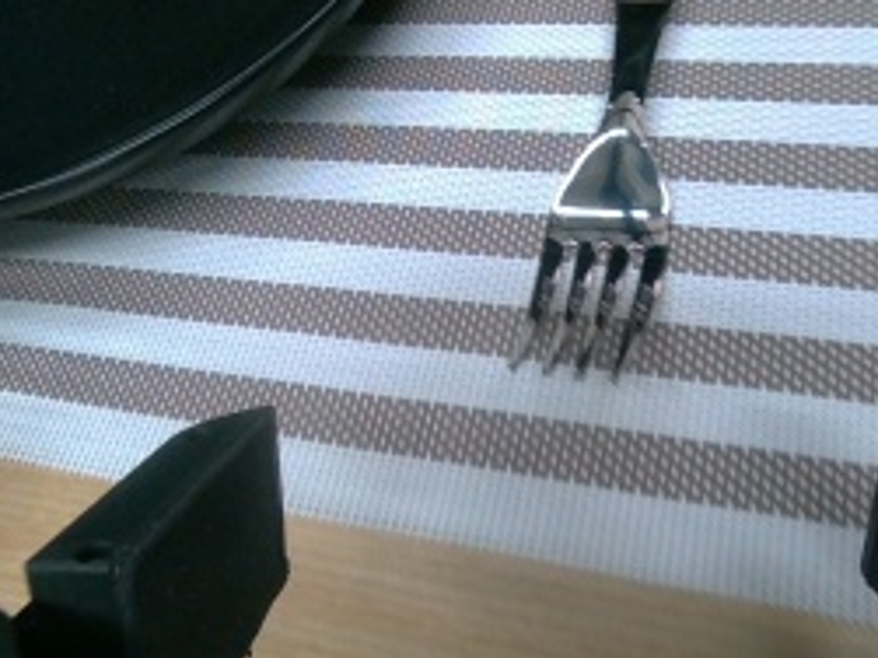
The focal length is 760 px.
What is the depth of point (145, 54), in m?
0.19
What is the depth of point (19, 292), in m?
0.18
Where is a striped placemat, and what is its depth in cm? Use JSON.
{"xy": [292, 274], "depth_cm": 16.4}
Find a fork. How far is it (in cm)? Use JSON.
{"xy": [606, 246], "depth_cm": 14.6}
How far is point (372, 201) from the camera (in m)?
0.17
